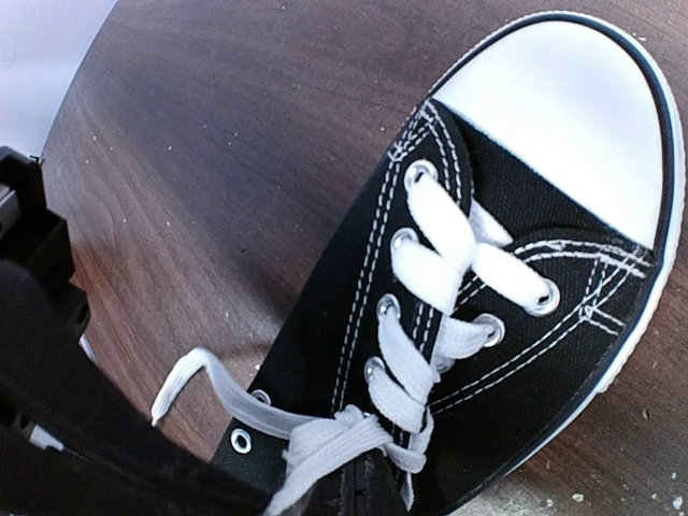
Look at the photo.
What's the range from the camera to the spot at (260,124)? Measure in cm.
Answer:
approx. 16.3 centimeters
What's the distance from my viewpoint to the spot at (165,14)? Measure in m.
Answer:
approx. 0.238 meters
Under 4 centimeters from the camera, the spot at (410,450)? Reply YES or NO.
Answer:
NO
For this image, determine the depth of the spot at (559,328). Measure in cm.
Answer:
approx. 7.5 centimeters
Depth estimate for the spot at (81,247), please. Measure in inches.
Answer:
approx. 9.8 inches
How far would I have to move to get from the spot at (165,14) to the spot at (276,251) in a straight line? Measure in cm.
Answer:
approx. 25.7 centimeters
